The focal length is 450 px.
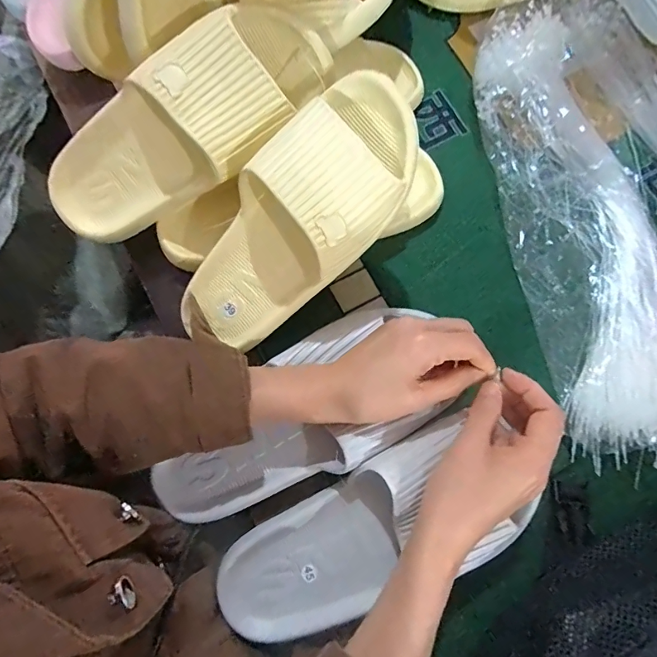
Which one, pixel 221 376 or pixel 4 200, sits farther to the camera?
pixel 4 200

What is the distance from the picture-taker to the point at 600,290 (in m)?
0.41

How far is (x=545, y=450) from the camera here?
0.29m

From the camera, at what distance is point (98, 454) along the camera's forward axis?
0.30 meters

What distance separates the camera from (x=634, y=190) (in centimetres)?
42.8

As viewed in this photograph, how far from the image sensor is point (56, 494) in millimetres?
240

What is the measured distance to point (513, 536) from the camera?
343mm

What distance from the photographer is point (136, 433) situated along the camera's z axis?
300 mm

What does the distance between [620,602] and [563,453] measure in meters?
0.11

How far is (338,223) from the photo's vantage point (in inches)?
12.32

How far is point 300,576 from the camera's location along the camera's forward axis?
1.116ft

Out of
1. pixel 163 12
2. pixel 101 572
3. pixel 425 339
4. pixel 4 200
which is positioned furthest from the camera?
pixel 4 200

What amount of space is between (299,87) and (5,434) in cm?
32.4

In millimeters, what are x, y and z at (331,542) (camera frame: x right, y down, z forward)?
(3, 170, 346)

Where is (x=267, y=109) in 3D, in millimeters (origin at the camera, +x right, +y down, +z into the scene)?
(-46, -164, 341)

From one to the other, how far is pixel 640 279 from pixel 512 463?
0.802 ft

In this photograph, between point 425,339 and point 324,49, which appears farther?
point 324,49

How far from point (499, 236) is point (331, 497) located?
0.29m

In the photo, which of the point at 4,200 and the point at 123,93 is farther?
the point at 4,200

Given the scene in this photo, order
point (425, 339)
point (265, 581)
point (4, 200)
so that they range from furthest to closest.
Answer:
point (4, 200) > point (265, 581) > point (425, 339)

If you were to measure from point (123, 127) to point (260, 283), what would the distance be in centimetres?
16.6

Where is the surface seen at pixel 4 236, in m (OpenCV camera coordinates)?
(-0.336, -0.094, 0.465)

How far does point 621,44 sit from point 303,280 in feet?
1.43
